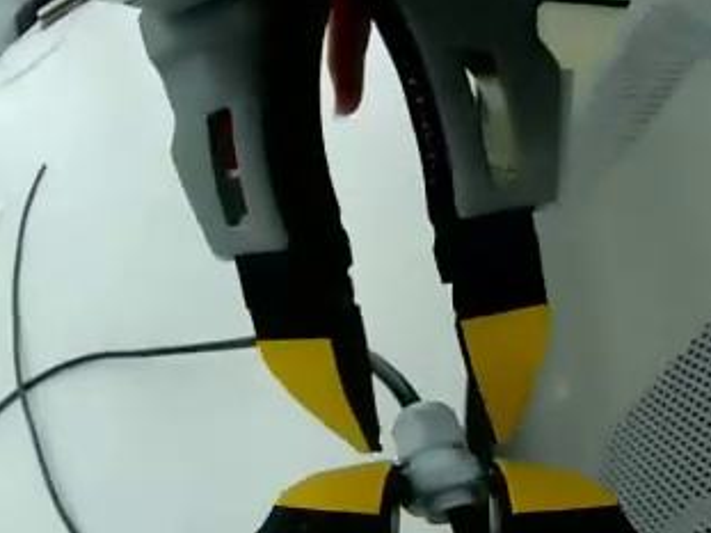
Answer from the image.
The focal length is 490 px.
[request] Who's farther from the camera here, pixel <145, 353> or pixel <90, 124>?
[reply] Pixel <90, 124>.
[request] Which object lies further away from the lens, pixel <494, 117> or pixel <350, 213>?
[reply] Pixel <350, 213>.
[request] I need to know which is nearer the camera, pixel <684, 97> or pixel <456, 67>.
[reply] Pixel <456, 67>.
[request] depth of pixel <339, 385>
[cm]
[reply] 11.9cm.
